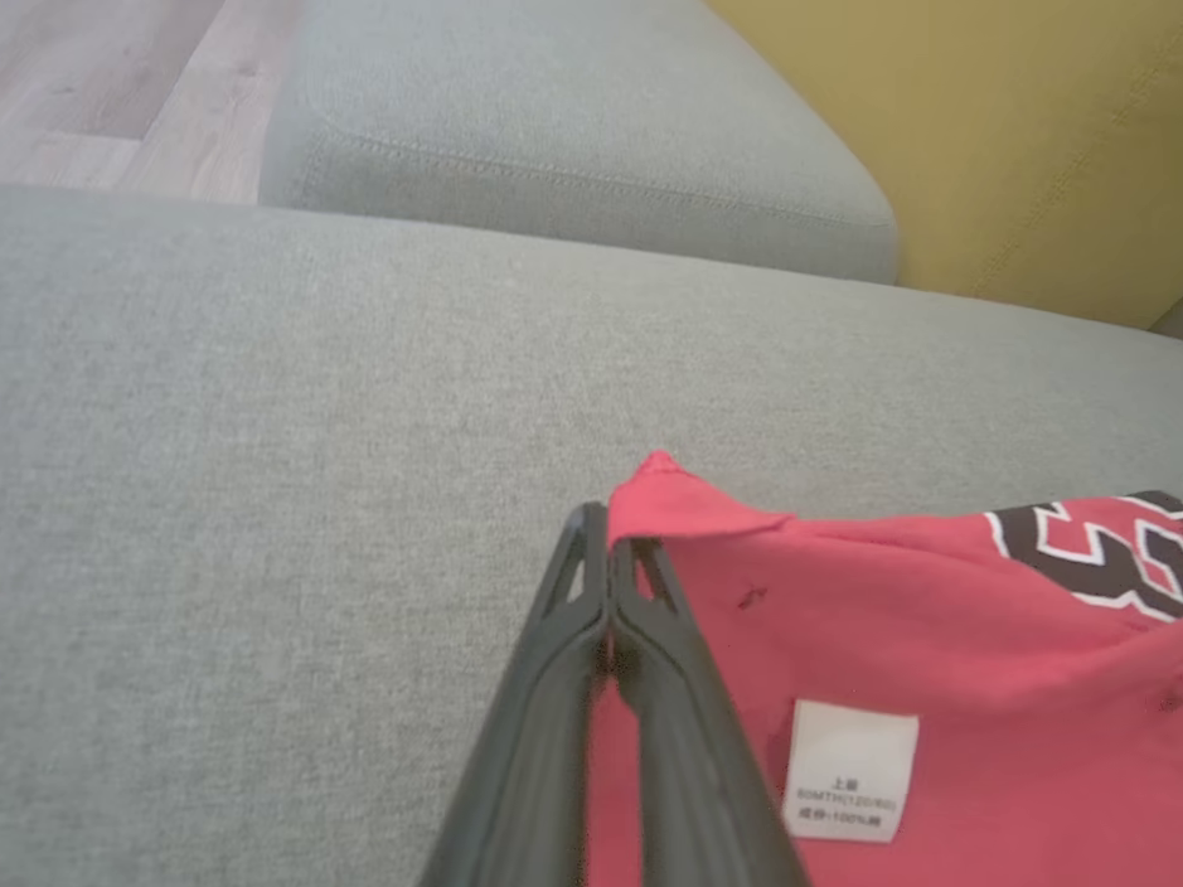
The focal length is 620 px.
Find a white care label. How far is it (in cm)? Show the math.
Pixel: (854, 745)
Endpoints: (841, 839), (858, 709)
Apparent size = √((858 − 841)² + (839 − 709)²) = 131 px
Actual size ≈ 3.0 cm
Depth = focal length × actual size ÷ apparent size = 620 × 3.0 ÷ 131 = 14.2 cm
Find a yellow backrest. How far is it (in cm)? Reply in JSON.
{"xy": [1085, 127], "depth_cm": 48.6}
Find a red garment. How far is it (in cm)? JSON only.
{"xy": [1145, 709], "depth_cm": 14.3}
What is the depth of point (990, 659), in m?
0.136
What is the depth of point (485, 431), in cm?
20.3
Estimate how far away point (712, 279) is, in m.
0.324
